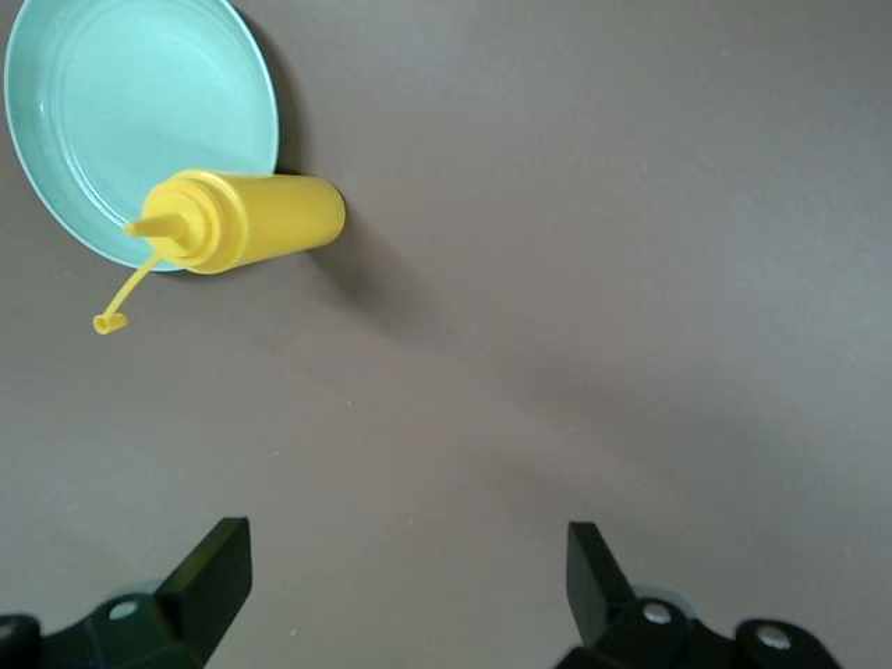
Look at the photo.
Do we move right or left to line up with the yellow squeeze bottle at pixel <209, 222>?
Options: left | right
left
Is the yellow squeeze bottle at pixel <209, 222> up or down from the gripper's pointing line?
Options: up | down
up
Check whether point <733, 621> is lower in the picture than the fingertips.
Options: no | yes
yes
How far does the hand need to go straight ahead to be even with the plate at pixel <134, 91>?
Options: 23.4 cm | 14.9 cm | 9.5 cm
23.4 cm
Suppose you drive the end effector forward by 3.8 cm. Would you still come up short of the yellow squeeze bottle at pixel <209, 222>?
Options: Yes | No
Yes
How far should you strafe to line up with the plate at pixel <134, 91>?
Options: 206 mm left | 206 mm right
206 mm left
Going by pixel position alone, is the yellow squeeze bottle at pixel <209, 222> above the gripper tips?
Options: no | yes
yes
